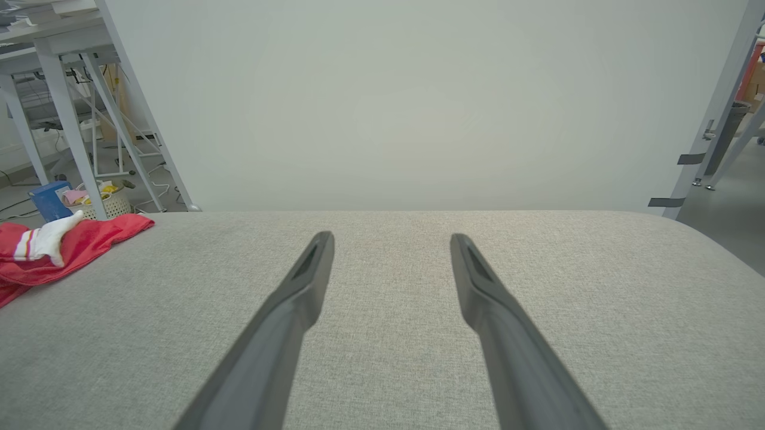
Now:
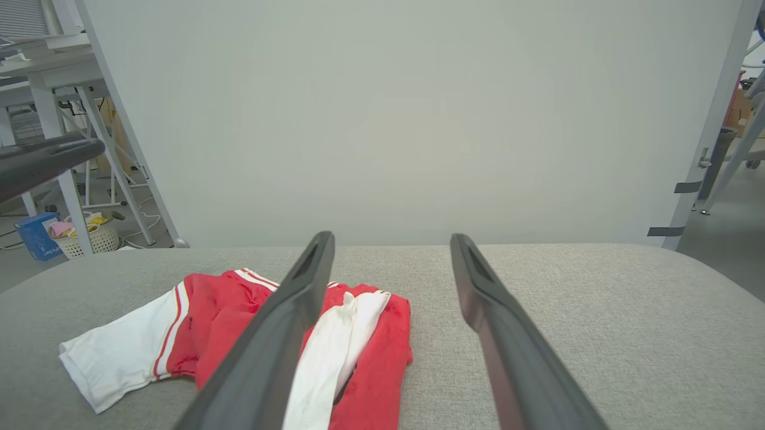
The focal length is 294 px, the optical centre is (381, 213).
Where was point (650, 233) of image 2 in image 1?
[651, 203]
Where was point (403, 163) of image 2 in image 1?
[412, 131]
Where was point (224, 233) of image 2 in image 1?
[236, 199]
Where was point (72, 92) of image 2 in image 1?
[76, 59]
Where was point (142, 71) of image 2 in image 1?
[151, 37]
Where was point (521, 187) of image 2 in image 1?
[527, 156]
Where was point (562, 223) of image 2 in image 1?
[565, 192]
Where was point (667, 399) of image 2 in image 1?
[648, 342]
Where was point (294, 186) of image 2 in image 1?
[305, 153]
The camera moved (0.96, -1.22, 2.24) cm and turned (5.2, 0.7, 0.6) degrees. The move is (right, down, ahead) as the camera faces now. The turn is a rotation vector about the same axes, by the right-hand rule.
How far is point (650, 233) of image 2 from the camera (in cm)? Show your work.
In image 1: (651, 203)
Lens distortion: too large to triangulate
Depth ≈ 55.9 cm
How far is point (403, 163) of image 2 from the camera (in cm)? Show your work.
In image 1: (412, 131)
Lens distortion: small
With the camera's turn undone = (412, 131) rotated by (-5.2, -0.7, -0.6) degrees = (407, 159)
Disparity in x = 407 - 403 = 4 px, too small to triangulate
Depth ≈ 58.8 cm
